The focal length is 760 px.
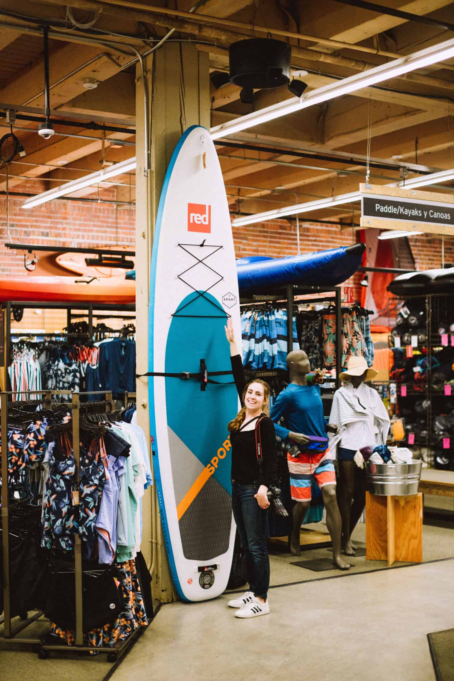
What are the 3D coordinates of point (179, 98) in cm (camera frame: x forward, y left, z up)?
(541, 34, 173)

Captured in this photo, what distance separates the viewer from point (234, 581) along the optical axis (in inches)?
212

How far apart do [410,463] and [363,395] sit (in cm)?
67

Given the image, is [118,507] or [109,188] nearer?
[118,507]

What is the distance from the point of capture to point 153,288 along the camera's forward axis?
5.11 m

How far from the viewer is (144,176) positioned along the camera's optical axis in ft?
17.3

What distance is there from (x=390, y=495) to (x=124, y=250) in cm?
633

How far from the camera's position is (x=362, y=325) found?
289 inches

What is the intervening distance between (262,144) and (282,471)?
13.9ft

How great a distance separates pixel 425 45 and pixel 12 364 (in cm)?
540

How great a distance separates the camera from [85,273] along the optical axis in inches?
466

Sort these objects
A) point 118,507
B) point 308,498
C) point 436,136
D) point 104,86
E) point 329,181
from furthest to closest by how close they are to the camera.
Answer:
point 329,181
point 436,136
point 104,86
point 308,498
point 118,507

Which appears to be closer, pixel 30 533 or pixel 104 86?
pixel 30 533

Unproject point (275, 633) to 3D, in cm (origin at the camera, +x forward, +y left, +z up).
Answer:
(440, -28, -170)

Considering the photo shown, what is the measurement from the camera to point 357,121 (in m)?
8.34

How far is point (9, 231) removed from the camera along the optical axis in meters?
11.1

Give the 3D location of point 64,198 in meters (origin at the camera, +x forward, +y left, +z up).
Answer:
(11.65, 2.50, 2.19)

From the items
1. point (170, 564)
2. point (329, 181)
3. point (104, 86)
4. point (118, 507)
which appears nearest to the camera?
point (118, 507)

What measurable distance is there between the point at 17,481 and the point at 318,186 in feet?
28.7

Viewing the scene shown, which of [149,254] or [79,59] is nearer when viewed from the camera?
[149,254]

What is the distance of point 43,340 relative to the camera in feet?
37.7

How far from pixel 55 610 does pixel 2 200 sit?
331 inches

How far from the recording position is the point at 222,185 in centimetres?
554
